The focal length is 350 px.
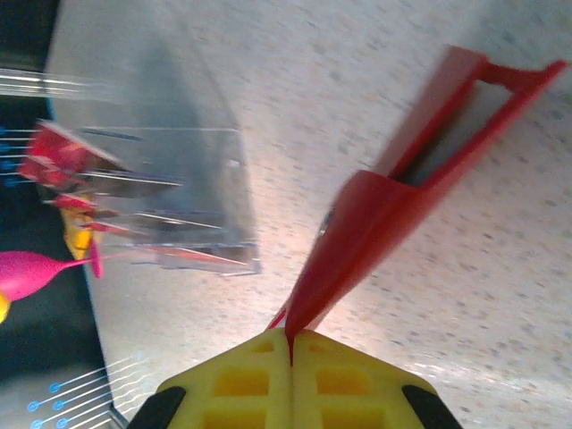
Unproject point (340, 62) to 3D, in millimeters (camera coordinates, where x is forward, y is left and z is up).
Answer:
(171, -26, 76)

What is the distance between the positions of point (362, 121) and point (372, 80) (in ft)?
0.061

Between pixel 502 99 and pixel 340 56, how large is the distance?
8.0 cm

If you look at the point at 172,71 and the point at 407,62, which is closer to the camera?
the point at 407,62

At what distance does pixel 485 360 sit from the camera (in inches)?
5.52

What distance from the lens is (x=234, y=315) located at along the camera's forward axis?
28.5 centimetres

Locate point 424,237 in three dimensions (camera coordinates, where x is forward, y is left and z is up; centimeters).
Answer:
(15.2, -6.0, -0.8)

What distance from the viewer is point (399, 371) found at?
68 millimetres

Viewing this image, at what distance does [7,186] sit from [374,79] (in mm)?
822

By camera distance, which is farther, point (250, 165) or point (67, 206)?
point (67, 206)

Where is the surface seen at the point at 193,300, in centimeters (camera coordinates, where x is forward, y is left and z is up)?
(34.1, 9.1, -8.1)

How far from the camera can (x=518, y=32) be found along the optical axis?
0.116 m

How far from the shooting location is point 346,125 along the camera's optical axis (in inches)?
6.86

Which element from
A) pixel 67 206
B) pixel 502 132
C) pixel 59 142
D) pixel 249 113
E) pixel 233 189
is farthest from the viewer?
pixel 67 206

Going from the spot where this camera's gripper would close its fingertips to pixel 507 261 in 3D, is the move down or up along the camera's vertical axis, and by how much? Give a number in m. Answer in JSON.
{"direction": "up", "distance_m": 0.018}

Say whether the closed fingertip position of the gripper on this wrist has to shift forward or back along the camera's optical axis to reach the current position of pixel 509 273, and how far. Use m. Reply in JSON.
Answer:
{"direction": "forward", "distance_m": 0.036}

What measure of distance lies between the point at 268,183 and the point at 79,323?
2.385ft

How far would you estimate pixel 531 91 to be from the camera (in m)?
0.113

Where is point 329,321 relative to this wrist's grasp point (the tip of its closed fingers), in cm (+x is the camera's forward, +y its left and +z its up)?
(11.2, -2.3, -2.6)

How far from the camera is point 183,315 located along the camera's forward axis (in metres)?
0.366

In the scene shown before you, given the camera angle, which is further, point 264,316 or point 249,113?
point 264,316

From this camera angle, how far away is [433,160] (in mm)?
139

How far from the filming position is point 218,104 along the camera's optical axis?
0.256 metres

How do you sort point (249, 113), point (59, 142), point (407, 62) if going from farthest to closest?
point (249, 113) > point (59, 142) > point (407, 62)

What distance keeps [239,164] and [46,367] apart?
2.385ft

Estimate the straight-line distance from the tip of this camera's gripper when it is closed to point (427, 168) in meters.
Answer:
0.091

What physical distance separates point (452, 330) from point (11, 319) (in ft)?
2.697
